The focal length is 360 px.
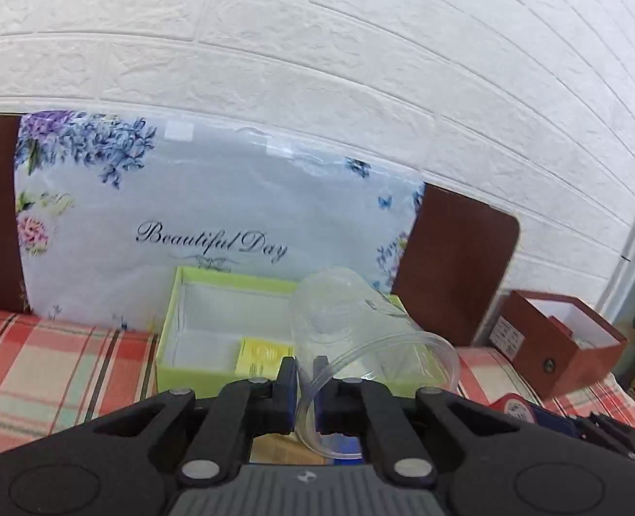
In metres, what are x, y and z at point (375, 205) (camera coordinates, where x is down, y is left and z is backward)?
(-0.062, -0.070, -0.423)

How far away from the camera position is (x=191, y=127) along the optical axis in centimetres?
33.7

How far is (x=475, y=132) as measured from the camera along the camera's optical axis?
439 millimetres

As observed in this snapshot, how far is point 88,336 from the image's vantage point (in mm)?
362

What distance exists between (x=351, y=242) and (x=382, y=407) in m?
0.36

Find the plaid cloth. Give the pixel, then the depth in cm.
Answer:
(21,375), 26.9 cm

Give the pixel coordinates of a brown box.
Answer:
[558, 341]

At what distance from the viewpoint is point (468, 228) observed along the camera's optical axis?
1.570 ft

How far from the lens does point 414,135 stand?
0.42 metres

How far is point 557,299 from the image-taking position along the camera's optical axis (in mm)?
646

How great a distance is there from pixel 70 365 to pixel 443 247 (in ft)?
1.61

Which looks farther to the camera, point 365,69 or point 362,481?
point 365,69

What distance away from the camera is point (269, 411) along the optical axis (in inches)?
3.65

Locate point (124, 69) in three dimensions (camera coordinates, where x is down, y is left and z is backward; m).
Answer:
(-0.202, 0.201, -0.302)

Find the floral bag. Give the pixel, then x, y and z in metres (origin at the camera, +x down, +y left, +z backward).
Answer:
(214, 210), at (-0.052, 0.110, -0.375)

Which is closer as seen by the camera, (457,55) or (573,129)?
(457,55)

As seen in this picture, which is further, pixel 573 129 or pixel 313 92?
pixel 573 129

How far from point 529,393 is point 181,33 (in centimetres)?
68.5

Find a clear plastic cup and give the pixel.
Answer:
[359,331]

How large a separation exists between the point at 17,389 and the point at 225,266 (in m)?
0.28

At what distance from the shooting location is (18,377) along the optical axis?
0.872 ft
